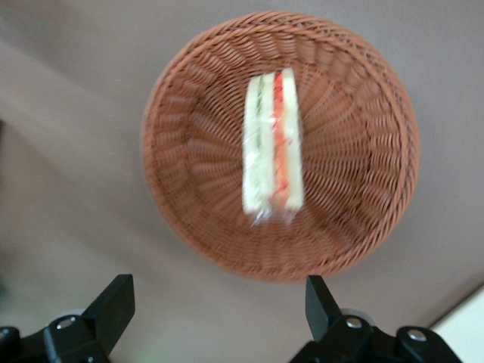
The basket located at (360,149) left of the gripper? Return a boolean. -> false
Ignoring left-right and up-down, how far ahead of the fingers along the gripper's pointing direction is the basket? Reply in plain English. -> Ignoring sideways offset, the basket is ahead of the fingertips along the tool axis by 0.177 m.
The basket: does the gripper go up or down in its camera picture to point straight at it? Reply in plain English. -> From the wrist cam's viewpoint, getting the tool on the basket means going up.
